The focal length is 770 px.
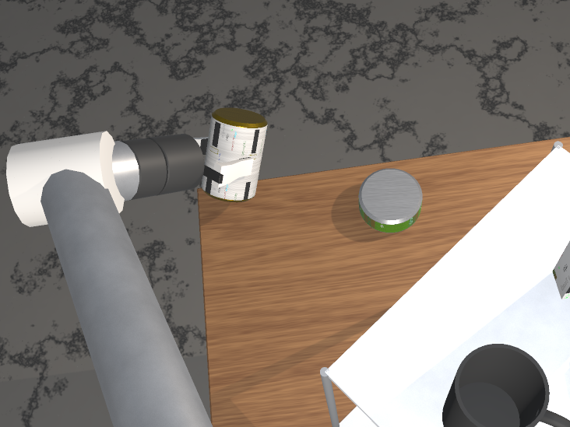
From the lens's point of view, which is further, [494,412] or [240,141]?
[240,141]

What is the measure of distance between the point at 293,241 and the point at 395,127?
3.399 feet

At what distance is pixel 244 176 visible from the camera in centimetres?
101.2

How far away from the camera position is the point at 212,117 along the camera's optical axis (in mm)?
1002

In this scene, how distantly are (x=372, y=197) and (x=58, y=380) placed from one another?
3.569 ft

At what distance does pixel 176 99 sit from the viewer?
2.128 meters

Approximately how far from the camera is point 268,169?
2001 millimetres

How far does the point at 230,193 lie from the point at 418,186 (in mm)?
251

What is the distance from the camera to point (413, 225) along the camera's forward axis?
3.439 ft

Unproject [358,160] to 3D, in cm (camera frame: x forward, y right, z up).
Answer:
(198.7, 18.9, 13.6)

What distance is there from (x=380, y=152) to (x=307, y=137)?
0.197 metres

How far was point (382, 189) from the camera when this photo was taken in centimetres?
103.7

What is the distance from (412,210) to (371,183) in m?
0.067

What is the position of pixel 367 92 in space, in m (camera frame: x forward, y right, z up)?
(2.076, 0.223, 0.326)

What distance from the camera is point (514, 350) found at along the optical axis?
580mm

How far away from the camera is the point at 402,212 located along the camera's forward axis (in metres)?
1.019

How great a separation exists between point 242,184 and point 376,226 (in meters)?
0.188

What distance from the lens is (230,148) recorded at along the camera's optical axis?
3.253ft

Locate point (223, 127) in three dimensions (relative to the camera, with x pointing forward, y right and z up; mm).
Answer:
(986, -78, 109)
